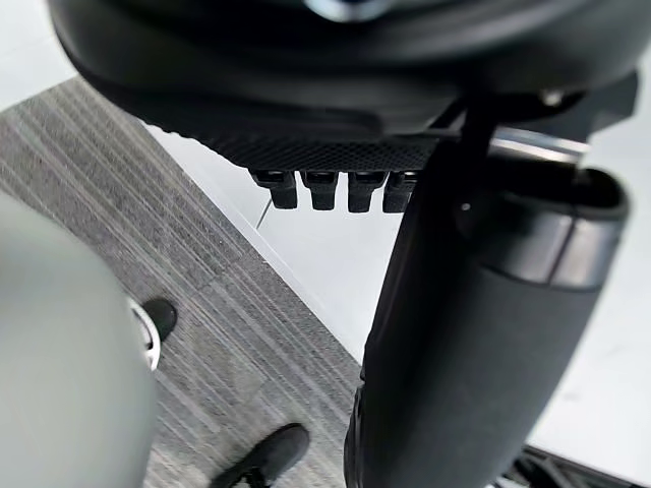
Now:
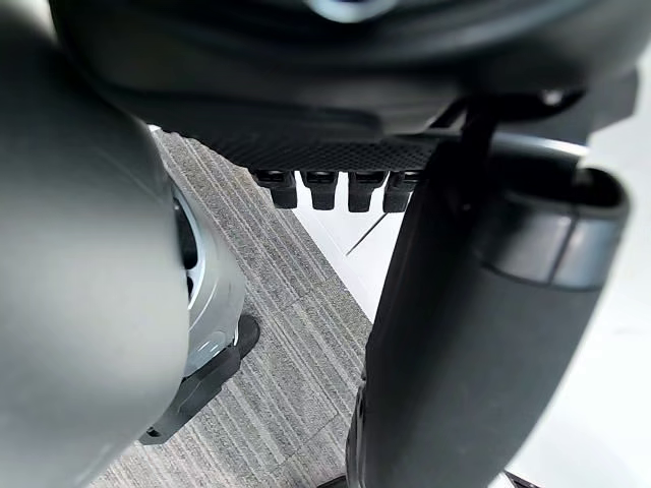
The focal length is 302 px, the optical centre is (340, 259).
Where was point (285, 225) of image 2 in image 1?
[191, 200]
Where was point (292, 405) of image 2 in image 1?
[221, 379]
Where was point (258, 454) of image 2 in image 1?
[193, 429]
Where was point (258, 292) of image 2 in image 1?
[170, 274]
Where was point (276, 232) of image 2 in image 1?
[181, 209]
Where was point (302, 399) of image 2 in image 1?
[231, 371]
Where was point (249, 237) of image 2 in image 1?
[151, 217]
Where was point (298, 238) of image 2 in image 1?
[207, 214]
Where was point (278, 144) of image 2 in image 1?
on the gripper
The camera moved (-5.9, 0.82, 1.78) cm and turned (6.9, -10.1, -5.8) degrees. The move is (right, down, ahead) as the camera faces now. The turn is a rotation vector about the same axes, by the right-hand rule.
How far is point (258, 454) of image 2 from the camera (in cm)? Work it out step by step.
Same point in image 1: (193, 429)
Lens distortion: small
Without the rotation = (193, 429) rotated by (-6.9, 10.1, 5.8) degrees = (228, 452)
Shift in x = 228 - 258 = -30 px
Pixels from centre = 228 - 340 = -112 px
Depth = (focal length · move right - pixels from centre · move ahead) / shift = (302 · (-5.9) - (-112) · 1.78) / (-30) = (-1781.8 - (-199.36)) / (-30) = -1582.44 / (-30) = 52.7 cm
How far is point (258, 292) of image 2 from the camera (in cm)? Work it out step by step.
Same point in image 1: (170, 274)
Lens distortion: small
Without the rotation = (170, 274) rotated by (-6.9, 10.1, 5.8) degrees = (231, 295)
Shift in x = 231 - 258 = -27 px
Pixels from centre = 231 - 340 = -109 px
Depth = (focal length · move right - pixels from centre · move ahead) / shift = (302 · (-5.9) - (-109) · 1.78) / (-27) = (-1781.8 - (-194.02)) / (-27) = -1587.78 / (-27) = 58.8 cm
